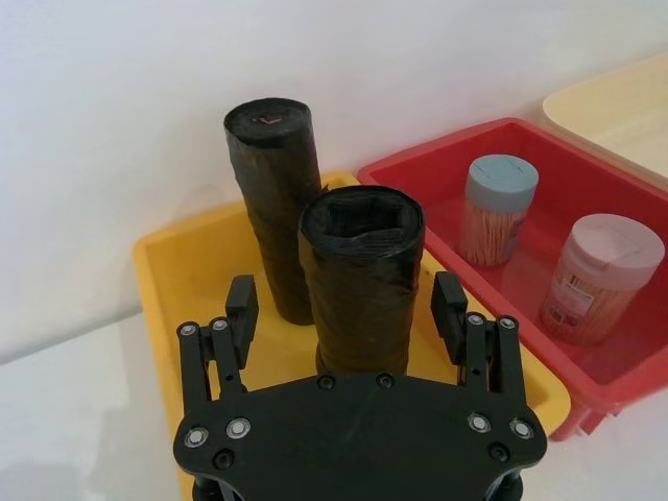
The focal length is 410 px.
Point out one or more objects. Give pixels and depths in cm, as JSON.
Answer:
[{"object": "pink-lidded jar", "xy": [605, 277], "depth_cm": 24.4}, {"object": "garbage bag", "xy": [360, 283], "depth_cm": 15.1}]

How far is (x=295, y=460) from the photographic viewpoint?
0.098 meters

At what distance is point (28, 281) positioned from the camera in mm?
281

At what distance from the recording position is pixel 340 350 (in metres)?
0.188

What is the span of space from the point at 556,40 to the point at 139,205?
402 millimetres

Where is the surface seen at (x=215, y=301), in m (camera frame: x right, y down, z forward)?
(-0.098, 0.041, 0.344)

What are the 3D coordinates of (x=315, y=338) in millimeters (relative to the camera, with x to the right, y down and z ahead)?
(-13, 65, 312)

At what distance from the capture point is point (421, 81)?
34.0cm

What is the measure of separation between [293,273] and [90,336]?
189 millimetres

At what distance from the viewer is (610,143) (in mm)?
492

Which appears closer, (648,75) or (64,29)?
(64,29)

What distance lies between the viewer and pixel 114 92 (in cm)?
23.2

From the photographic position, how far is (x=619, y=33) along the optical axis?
0.429m

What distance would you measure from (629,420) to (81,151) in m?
0.377

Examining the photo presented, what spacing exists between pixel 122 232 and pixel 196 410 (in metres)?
0.222

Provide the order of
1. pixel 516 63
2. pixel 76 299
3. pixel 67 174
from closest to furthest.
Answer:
pixel 67 174 < pixel 76 299 < pixel 516 63

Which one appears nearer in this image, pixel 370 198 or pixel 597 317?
pixel 370 198

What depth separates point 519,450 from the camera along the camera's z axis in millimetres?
100
